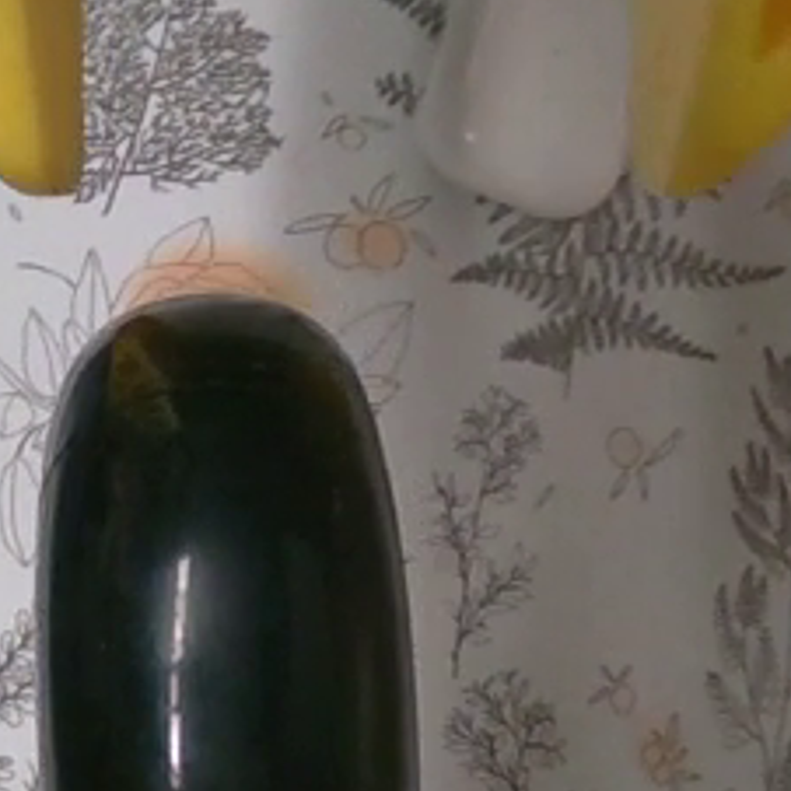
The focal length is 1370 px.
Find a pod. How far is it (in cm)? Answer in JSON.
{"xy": [225, 691], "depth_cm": 7.4}
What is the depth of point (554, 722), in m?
0.274
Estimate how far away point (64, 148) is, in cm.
9.8
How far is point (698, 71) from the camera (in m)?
0.086
